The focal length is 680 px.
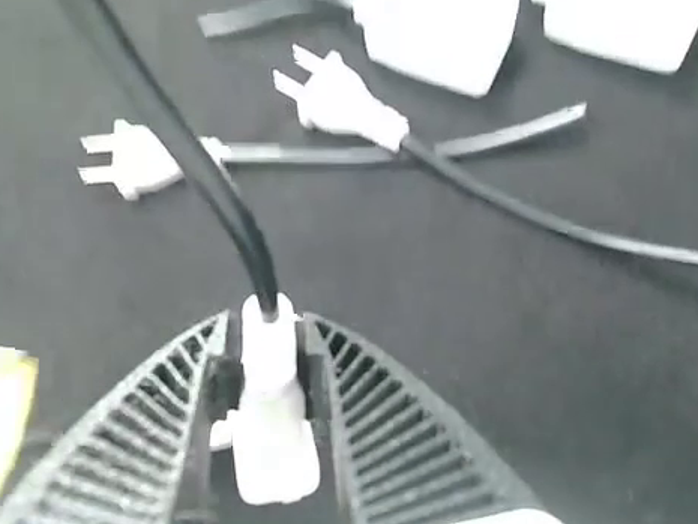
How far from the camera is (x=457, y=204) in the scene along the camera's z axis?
9.38 inches

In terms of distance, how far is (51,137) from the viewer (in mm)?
269

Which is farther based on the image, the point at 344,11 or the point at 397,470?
the point at 344,11

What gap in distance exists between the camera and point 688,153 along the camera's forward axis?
9.14 inches

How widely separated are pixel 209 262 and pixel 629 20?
0.544 ft

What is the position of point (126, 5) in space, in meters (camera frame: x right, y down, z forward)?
(-0.094, -0.109, 0.283)

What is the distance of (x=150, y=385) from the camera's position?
0.106m

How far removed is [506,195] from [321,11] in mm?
106

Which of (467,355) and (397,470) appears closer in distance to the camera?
(397,470)

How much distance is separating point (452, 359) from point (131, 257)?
0.121 m

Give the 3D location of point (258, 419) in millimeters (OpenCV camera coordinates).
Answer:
(-16, 29, 124)

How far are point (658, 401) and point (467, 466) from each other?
14.3 cm

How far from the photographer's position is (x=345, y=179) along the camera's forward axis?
247 millimetres

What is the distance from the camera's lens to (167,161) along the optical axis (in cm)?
25.1

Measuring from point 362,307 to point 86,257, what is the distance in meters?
0.106

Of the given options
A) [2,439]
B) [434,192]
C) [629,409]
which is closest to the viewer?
[2,439]

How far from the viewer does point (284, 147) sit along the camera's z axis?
0.831 ft

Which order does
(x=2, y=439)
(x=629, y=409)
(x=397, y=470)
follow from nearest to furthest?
(x=397, y=470) < (x=2, y=439) < (x=629, y=409)

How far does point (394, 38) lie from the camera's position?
24.7cm

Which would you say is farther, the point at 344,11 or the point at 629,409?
the point at 344,11

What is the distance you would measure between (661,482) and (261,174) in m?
0.163

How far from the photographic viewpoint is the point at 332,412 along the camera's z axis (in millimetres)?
105

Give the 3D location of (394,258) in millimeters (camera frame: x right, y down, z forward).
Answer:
(15, -1, 235)
